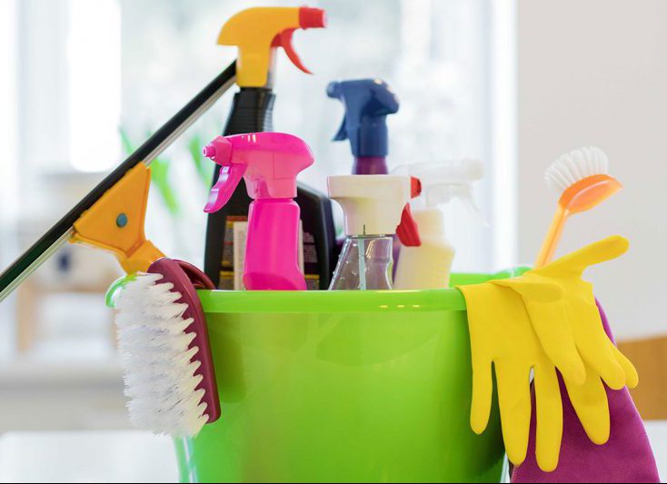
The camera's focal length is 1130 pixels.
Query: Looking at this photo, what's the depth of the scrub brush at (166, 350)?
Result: approx. 742 mm
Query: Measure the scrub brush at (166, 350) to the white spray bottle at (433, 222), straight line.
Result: approx. 296 mm
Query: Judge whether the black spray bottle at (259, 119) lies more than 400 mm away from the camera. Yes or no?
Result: yes
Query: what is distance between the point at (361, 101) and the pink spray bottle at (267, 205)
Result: approx. 194 mm
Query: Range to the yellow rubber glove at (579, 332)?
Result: approx. 777 mm
